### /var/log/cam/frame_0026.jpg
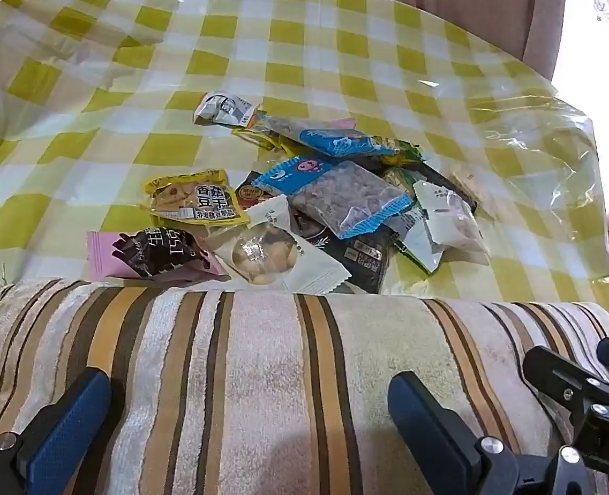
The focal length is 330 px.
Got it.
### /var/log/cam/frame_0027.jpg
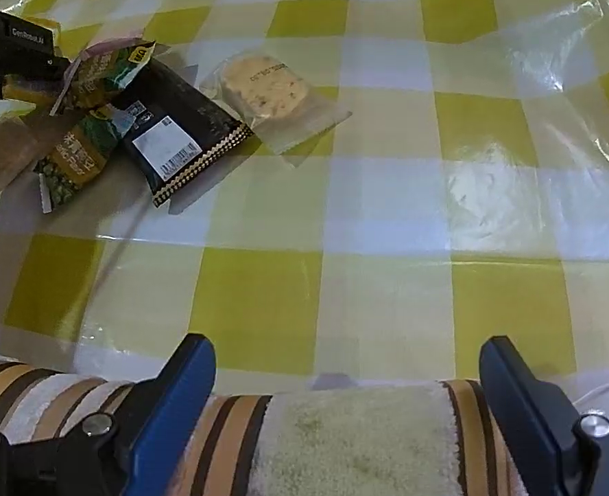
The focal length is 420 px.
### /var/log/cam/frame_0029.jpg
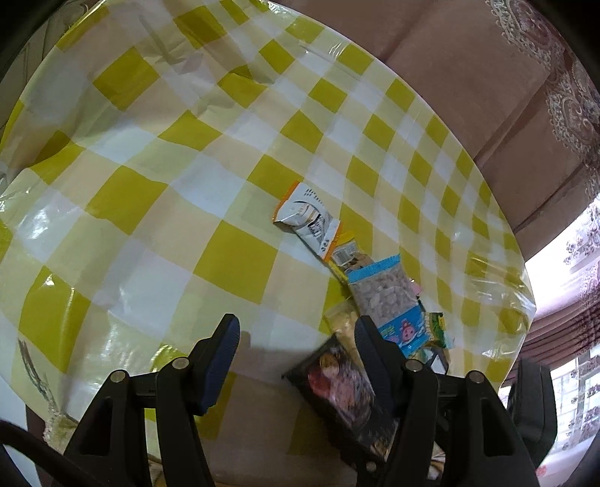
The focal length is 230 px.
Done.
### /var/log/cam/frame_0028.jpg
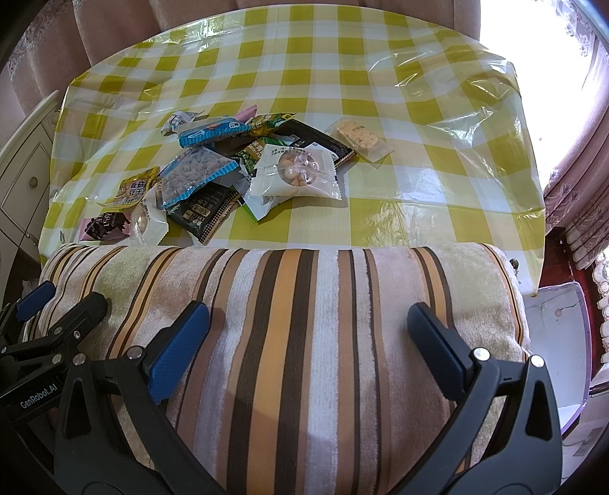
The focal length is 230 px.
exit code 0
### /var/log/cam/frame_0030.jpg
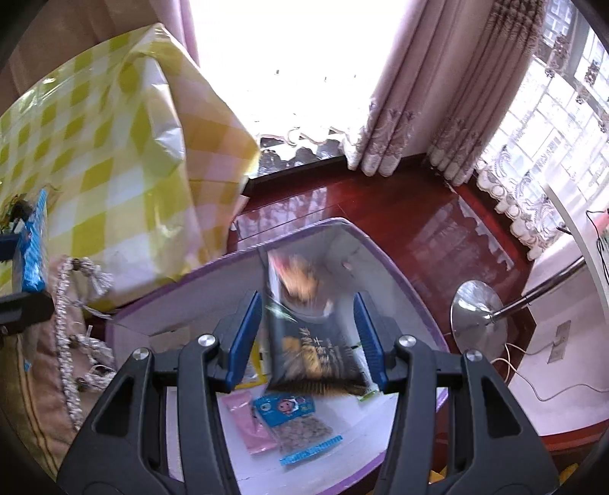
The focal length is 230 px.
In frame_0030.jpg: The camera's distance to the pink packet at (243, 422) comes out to 21 cm.
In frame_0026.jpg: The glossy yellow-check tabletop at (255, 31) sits 46 cm from the camera.
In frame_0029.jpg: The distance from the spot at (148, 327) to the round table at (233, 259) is 8 cm.
